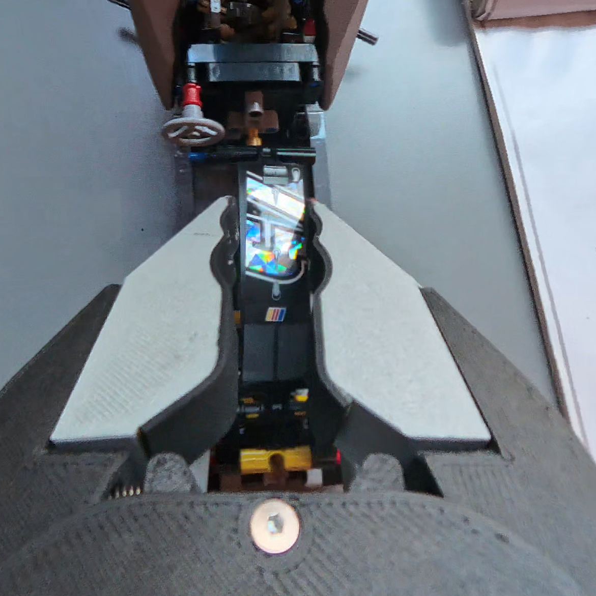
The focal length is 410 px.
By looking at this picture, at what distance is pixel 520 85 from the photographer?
0.214 m

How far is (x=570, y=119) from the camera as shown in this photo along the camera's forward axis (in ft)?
0.715

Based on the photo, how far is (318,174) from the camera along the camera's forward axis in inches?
7.83

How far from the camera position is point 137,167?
0.186 meters

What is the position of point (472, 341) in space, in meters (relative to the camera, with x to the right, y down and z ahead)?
(0.034, 0.008, 0.086)

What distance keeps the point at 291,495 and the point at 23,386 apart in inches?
1.95

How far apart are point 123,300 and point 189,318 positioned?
0.016 m

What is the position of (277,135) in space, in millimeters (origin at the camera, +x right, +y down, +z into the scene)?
(-10, -75, 177)

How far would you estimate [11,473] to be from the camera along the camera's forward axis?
0.060m

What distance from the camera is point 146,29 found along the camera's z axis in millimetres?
136

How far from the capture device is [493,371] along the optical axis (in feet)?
0.261

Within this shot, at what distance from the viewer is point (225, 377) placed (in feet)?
0.256

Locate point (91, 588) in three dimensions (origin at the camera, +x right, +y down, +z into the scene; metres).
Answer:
(-0.023, 0.031, 0.048)

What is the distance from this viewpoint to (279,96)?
0.157 m

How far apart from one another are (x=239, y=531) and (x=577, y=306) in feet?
0.719

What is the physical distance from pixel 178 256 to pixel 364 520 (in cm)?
7.2
